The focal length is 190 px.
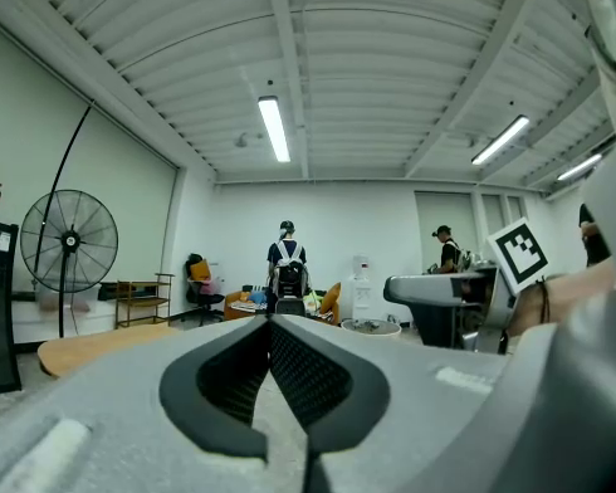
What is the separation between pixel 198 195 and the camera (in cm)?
301.0

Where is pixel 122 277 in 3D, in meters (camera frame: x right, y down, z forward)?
(-2.287, 0.472, 1.716)

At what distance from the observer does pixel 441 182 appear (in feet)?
12.215

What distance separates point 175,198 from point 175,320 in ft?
6.674

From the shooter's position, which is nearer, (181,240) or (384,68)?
(384,68)

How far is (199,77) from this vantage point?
132.8 cm

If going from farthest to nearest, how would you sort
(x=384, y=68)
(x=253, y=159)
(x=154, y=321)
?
(x=253, y=159) → (x=154, y=321) → (x=384, y=68)

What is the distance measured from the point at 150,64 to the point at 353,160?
3322mm

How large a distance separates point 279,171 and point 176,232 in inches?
87.76

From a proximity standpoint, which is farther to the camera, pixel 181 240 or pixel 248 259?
pixel 248 259

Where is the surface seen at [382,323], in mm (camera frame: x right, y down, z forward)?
(800, 816, 1973)

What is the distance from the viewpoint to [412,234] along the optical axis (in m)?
3.581

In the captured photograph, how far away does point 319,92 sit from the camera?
175.4cm

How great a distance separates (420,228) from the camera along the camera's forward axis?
3.631 meters

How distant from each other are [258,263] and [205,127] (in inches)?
98.09

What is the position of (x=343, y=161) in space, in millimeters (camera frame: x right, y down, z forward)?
(698, -1534, 3319)

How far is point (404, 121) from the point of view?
2202 mm

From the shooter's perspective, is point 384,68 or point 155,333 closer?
point 155,333

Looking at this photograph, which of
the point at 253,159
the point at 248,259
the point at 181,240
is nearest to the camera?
the point at 181,240

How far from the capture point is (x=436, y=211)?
3.694 metres

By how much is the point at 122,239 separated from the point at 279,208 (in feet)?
8.860

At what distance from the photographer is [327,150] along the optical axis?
115.63 inches

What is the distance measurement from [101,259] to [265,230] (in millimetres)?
2746
